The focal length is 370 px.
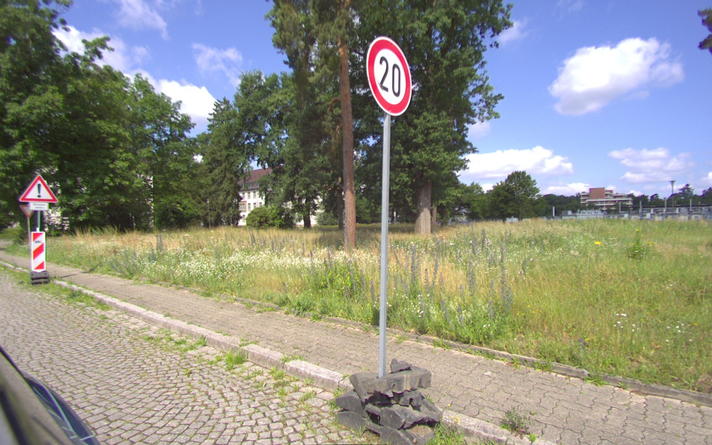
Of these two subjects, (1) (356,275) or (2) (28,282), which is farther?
(2) (28,282)

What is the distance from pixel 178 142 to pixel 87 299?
142 feet

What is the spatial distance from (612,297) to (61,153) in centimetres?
3108

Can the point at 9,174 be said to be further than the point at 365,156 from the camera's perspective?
No

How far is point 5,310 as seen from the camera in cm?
744

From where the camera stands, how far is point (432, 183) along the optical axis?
29971mm

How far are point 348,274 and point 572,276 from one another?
4.73 metres

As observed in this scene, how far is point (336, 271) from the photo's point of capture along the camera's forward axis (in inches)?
271

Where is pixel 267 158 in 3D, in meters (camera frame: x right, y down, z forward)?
(-13.70, -10.05, 61.11)

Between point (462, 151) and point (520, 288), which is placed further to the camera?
point (462, 151)

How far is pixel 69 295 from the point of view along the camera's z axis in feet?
29.1

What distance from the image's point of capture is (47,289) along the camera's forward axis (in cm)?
988

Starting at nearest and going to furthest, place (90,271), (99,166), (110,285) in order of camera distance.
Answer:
(110,285)
(90,271)
(99,166)

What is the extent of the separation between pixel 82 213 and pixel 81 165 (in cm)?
709

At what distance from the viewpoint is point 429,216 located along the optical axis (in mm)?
29375

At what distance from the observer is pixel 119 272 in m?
10.7

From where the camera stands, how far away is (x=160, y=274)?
8.82 metres

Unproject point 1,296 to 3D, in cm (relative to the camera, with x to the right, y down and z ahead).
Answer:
(-863, 180, 915)

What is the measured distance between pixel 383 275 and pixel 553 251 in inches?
304

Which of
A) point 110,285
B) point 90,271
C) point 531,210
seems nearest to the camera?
point 110,285

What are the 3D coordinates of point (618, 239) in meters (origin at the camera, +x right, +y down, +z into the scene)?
(11.37, 0.76, 15.69)

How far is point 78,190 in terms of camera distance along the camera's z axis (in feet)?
84.0

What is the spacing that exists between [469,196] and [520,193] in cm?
1410
